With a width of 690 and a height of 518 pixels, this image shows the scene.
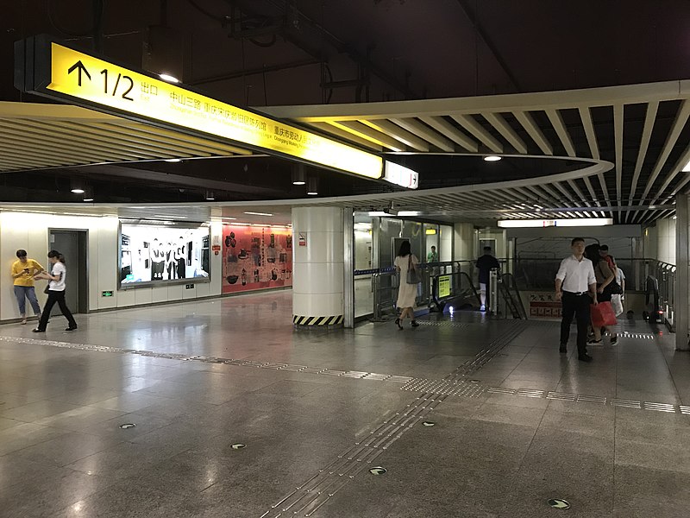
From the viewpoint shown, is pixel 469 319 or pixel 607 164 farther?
pixel 469 319

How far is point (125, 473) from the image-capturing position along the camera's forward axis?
394 centimetres

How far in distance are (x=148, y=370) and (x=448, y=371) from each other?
12.9 feet

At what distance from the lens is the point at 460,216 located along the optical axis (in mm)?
14688

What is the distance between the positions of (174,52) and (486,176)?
916 centimetres

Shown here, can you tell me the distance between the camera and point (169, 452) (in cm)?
434

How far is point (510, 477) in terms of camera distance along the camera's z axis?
3820 millimetres

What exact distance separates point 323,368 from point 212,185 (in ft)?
20.9

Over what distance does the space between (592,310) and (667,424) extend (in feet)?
12.8

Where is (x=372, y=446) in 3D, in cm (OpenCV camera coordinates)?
(22, 149, 442)

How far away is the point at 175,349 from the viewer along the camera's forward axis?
9.01 meters

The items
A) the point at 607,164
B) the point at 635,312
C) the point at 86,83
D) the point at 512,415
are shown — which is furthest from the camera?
the point at 635,312

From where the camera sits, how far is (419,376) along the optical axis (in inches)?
268

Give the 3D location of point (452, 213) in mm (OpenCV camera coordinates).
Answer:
(2342, -988, 12141)

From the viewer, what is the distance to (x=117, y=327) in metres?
11.6

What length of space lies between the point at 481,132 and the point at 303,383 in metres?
3.48

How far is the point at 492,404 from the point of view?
5598mm

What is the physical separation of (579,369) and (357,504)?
15.5ft

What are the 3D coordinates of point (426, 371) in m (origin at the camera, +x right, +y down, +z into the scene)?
(1.04, 1.43, 7.09)

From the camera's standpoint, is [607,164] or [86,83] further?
[607,164]

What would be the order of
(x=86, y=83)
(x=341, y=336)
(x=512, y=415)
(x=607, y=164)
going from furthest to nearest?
(x=341, y=336) → (x=607, y=164) → (x=512, y=415) → (x=86, y=83)

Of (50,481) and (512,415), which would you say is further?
(512,415)

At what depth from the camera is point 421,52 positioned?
6.49m
